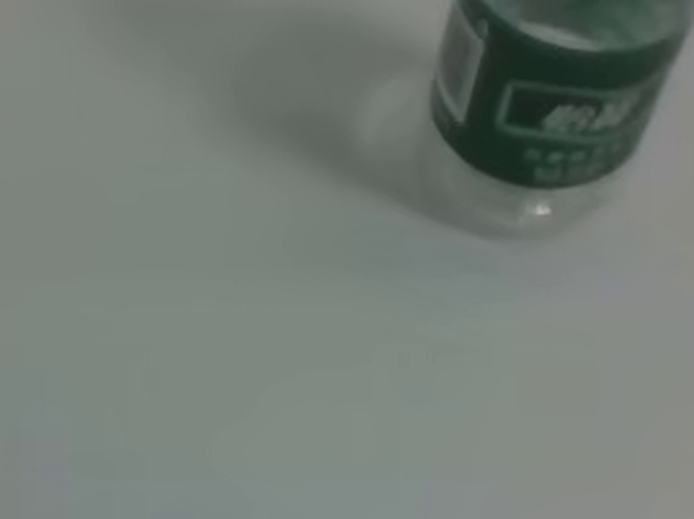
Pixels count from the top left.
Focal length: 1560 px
[request] Depth reading at point (x=478, y=280)?
[reply] 39.9 cm
[request] For point (x=89, y=68) and the bottle seen at (x=568, y=34), whose distance to the camera is larger?
[reply] point (x=89, y=68)
[request] Point (x=78, y=21) is it farther from camera than point (x=331, y=349)? Reply YES or NO.
[reply] YES
[request] How far from the camera would you say point (x=81, y=494) is?
[reply] 34.2 cm
[request] Tell me how far it is between point (x=331, y=349) and the bottle seen at (x=568, y=34).
[reply] 9.2 cm
[request] From the camera, how far is point (x=455, y=316)?
[reply] 39.1 cm
[request] How far is point (x=89, y=68) from point (x=81, y=494)?
[reply] 13.6 cm
[request] What's the depth to point (x=130, y=339)?
[reply] 37.1 cm
